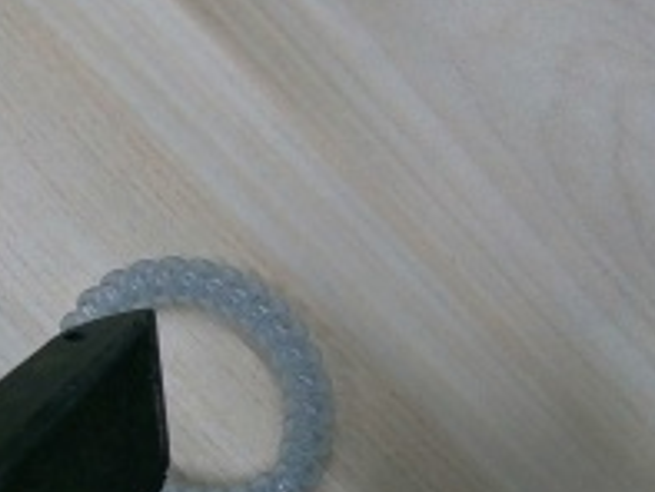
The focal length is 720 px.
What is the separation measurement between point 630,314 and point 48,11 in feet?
0.414

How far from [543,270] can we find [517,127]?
0.028 meters

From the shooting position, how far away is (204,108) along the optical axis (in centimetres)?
14.4

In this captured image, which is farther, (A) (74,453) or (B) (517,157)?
(B) (517,157)

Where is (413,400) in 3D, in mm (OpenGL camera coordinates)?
(16, -28, -130)

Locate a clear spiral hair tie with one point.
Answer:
[300,397]

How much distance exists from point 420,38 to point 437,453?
7.8cm

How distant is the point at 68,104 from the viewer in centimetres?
14.8

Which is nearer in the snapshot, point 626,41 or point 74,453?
point 74,453

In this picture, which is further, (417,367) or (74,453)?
(417,367)

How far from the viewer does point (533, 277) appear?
0.131m

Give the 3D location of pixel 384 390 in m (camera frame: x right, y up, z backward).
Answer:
(0.011, -0.027, -0.131)

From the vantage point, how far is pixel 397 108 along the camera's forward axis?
13.9 cm

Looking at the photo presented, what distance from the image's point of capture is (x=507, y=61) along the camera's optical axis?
137mm

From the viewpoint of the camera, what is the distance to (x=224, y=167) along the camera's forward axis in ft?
0.464

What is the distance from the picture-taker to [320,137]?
14.0cm

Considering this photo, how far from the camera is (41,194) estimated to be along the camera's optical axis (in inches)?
5.74

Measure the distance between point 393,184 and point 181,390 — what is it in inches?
2.18
